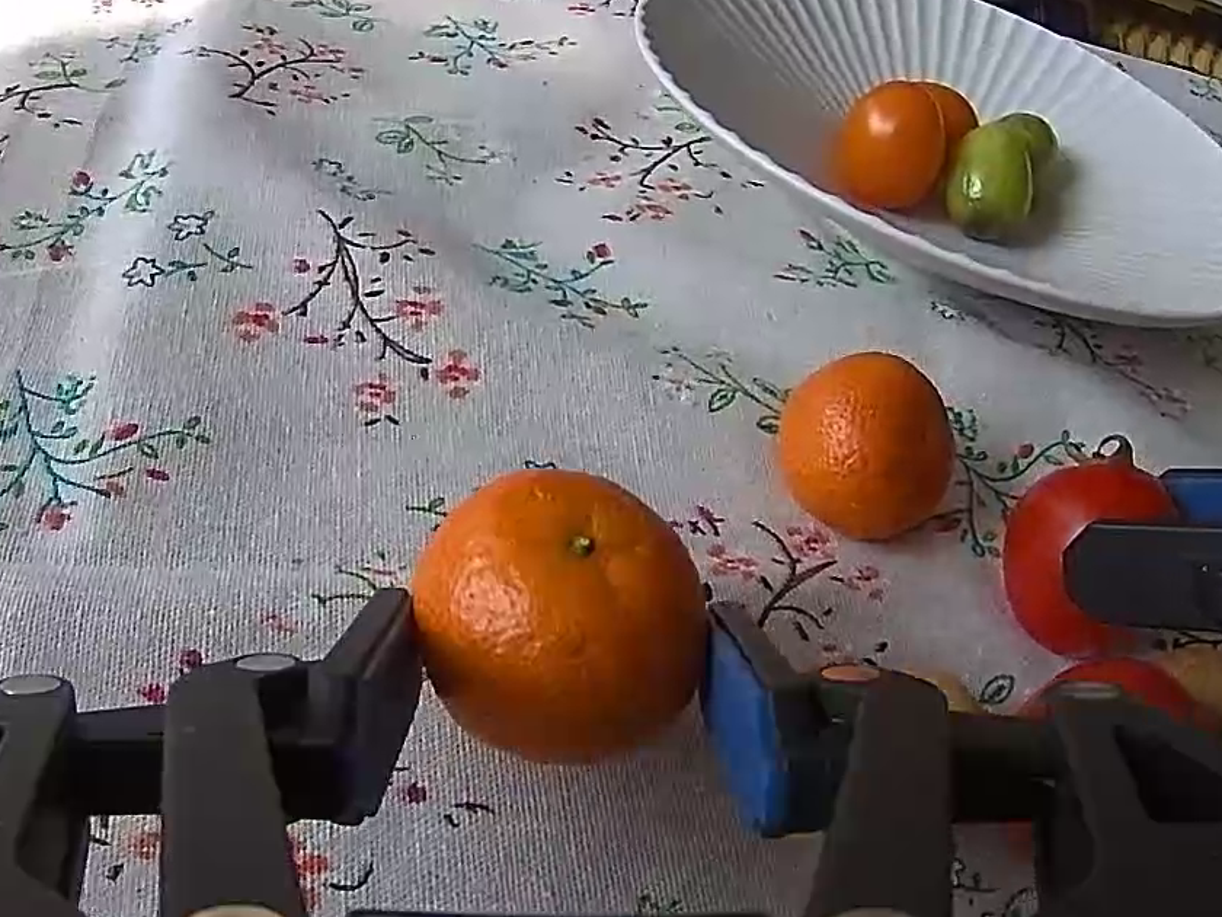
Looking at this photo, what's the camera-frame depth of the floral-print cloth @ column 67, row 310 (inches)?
Roughly 9 inches from the viewpoint.
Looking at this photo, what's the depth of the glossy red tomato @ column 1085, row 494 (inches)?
Roughly 7 inches from the viewpoint.
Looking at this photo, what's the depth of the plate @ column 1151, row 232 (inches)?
Roughly 11 inches from the viewpoint.
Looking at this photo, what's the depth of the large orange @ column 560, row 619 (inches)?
Roughly 5 inches from the viewpoint.
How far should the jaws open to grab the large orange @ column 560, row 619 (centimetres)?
I'd put it at 4 centimetres.
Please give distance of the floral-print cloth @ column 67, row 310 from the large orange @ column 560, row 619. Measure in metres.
~0.14 metres
